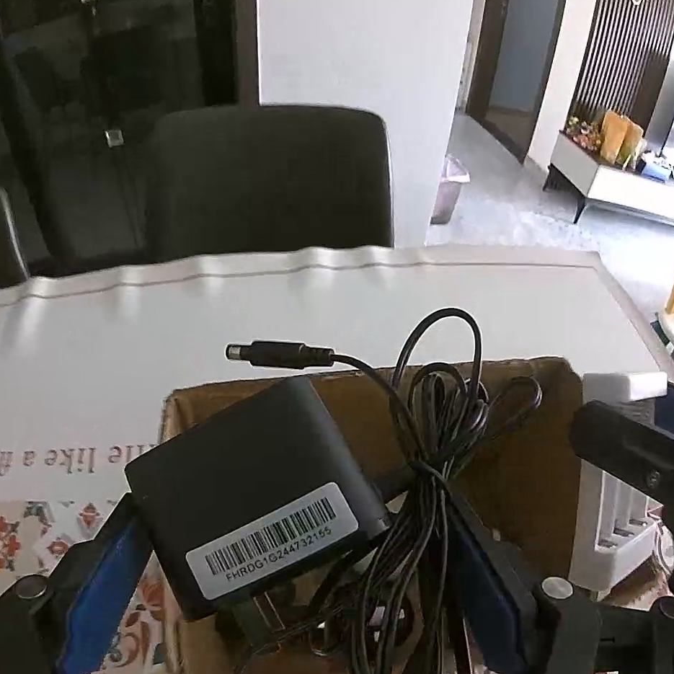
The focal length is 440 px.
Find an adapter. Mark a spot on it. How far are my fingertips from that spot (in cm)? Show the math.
Where the fingertips would meet: at (293, 498), depth: about 13.1 cm
Adapter: at (252, 499), depth: about 9.5 cm
Forward = object depth - fingertip depth = 9.5 - 13.1 = -3.6 cm
Right of the fingertips: about -0.9 cm
Down from the fingertips: about -0.9 cm
Straight-line distance = sqrt(forward^2 + right^2 + down^2) = sqrt((-3.6)^2 + (-0.9)^2 + (-0.9)^2) = 3.8 cm
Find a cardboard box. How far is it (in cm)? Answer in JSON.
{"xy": [520, 483], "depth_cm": 29.2}
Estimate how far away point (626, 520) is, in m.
0.13
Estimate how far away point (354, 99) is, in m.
1.09
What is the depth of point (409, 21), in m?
0.89
